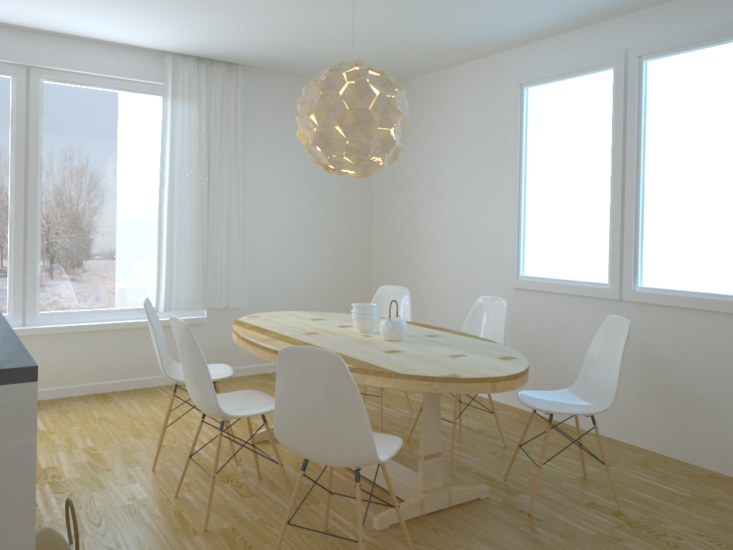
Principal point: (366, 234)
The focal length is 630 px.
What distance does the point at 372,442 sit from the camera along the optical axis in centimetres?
220

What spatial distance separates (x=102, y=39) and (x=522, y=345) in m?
3.90

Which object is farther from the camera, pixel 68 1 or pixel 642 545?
pixel 68 1

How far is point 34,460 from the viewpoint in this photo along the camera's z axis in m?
1.60

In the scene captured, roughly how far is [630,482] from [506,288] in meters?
1.77

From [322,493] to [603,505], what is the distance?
136cm

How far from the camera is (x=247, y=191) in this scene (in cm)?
558

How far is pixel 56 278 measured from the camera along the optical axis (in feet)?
15.8

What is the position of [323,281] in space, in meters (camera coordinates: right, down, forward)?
(-0.41, 0.44, 6.03)

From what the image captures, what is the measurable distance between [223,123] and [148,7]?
1.43 m

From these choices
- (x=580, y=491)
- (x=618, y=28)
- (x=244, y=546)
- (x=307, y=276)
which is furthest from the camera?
(x=307, y=276)

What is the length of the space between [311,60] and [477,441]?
3243mm

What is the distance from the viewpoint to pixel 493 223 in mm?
4959

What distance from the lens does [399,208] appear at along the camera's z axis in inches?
235

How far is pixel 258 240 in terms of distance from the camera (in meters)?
5.64

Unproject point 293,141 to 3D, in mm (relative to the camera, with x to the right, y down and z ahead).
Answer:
(-674, -859, 5820)

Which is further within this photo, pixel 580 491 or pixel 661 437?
pixel 661 437

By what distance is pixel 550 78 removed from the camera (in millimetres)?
4479

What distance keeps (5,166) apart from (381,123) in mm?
3051

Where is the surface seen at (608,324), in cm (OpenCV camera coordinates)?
(125, 46, 327)

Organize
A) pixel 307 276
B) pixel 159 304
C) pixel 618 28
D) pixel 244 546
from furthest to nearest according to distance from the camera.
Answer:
1. pixel 307 276
2. pixel 159 304
3. pixel 618 28
4. pixel 244 546

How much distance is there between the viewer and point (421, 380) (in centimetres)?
256

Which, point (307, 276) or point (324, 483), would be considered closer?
point (324, 483)
